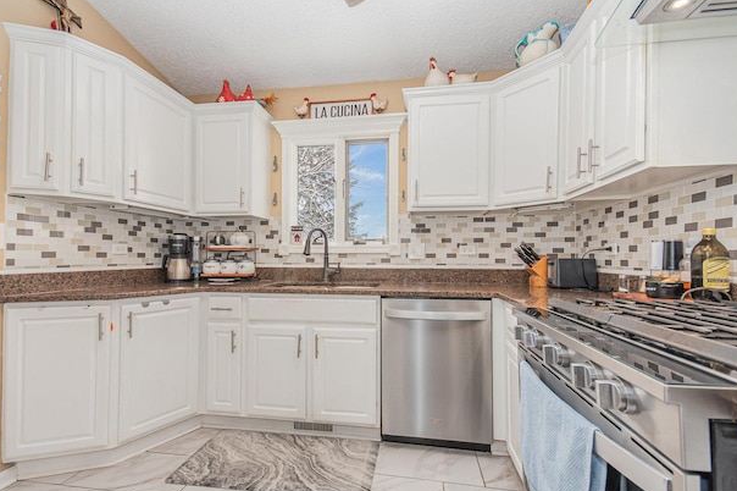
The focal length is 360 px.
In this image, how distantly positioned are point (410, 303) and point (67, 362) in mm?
1823

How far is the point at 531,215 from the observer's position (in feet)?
8.78

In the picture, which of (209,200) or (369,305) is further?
(209,200)

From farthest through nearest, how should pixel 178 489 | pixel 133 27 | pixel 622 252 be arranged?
pixel 133 27
pixel 622 252
pixel 178 489

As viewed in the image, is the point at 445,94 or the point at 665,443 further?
the point at 445,94

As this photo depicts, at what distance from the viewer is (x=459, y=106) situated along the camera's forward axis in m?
2.43

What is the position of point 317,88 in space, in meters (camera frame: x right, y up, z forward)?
(-0.42, 1.29, 2.97)

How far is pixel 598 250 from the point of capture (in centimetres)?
223

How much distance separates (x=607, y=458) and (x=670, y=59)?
135cm

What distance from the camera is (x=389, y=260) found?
9.30 feet

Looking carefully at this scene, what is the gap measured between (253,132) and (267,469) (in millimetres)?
2227

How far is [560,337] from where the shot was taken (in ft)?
3.28

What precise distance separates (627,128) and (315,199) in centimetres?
215

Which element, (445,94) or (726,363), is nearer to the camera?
(726,363)

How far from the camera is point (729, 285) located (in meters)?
1.32

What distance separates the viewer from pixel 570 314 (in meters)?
1.21

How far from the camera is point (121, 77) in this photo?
2.10 metres

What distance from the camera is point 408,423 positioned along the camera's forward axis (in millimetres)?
2096

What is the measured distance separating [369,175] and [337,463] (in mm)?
2043

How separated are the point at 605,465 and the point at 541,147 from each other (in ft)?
6.04

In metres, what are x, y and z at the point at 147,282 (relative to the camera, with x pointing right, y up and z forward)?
(-1.65, -0.28, 2.65)

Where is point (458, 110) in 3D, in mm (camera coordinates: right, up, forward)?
(596, 900, 2435)

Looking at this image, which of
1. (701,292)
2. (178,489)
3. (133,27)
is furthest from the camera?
(133,27)
